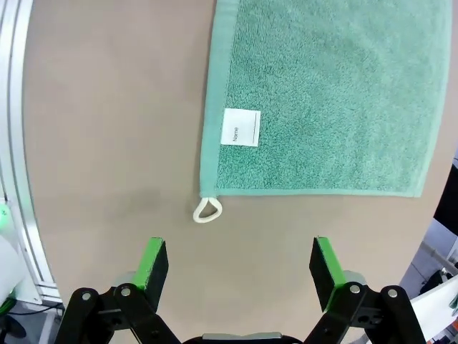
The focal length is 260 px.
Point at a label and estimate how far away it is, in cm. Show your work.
Location: (240, 127)
Edge pixels: (223, 126), (259, 128)
Size in the image = √((259 - 223)² + (128 - 126)²) = 36 px
Actual size ≈ 3.3 cm
Distance = focal length × actual size / size in the image = 260 × 3.3 / 36 = 23.8 cm
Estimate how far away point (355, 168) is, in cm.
27.5
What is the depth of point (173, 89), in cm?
20.2
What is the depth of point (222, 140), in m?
0.228
